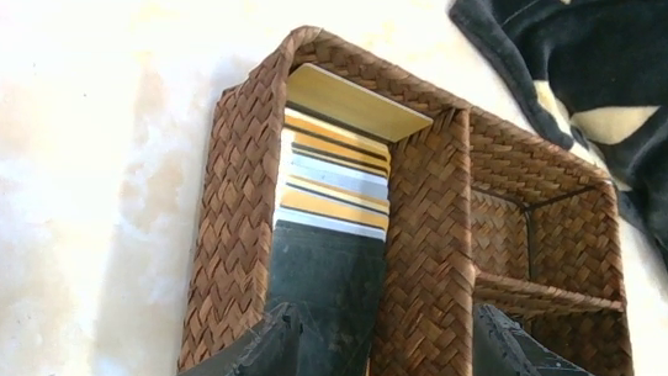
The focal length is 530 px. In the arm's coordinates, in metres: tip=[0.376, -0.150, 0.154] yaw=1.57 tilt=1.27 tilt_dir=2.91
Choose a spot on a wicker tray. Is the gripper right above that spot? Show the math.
Wicker tray: at (502, 231)
Where the gripper would land: (214, 362)
Gap right in the image ≈ 0.208 m
Gap up in the image ≈ 0.111 m
Image right, in the arm's axes = (cos(yaw), sin(yaw)) = (cos(1.57), sin(1.57)) = (0.001, 1.000)
Image up, in the arm's axes = (-sin(yaw), cos(yaw)) = (-1.000, 0.001)
Move = gap right × image right + gap up × image up = 0.208 × (0.001, 1.000) + 0.111 × (-1.000, 0.001) = (-0.111, 0.208) m
Goal = tip + move = (0.376, -0.150) + (-0.111, 0.208) = (0.265, 0.058) m
Length of the move = √((-0.111)² + 0.208²) = 0.236 m
Lined up (within 0.02 m)? 0.236 ≥ 0.02, so no
